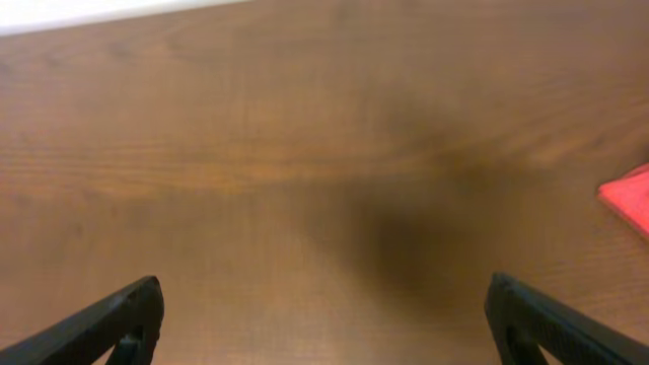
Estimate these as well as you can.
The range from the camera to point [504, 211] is 28 centimeters.
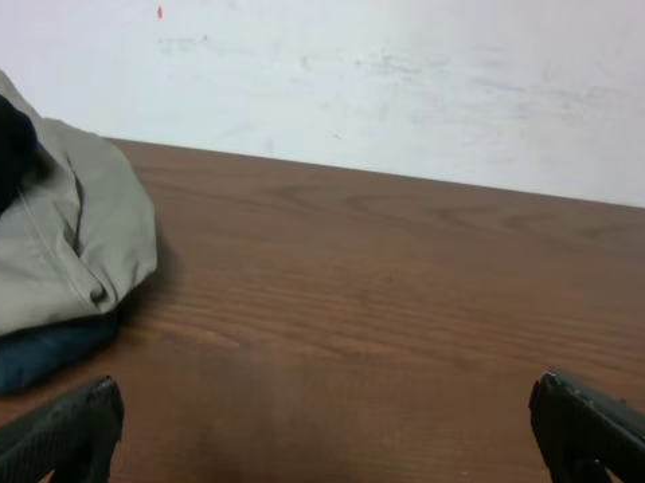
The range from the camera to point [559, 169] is 61 centimeters.
